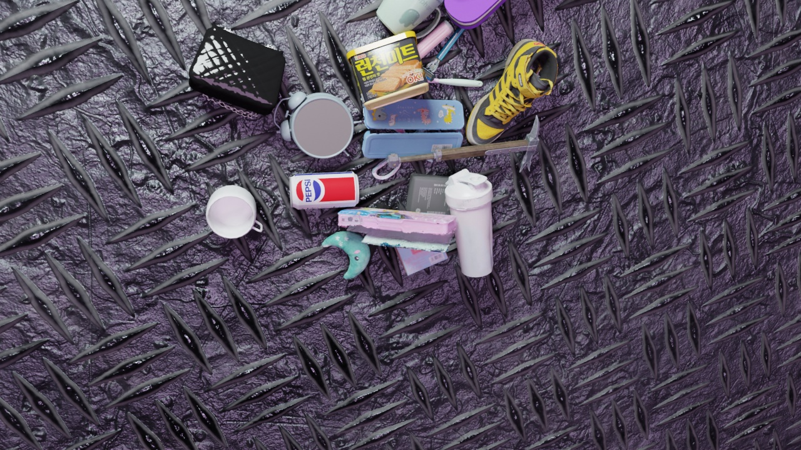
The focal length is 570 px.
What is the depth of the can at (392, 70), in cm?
105.8
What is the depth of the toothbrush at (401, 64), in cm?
110.5
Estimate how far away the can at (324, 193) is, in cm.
114.0
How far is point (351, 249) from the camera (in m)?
1.198
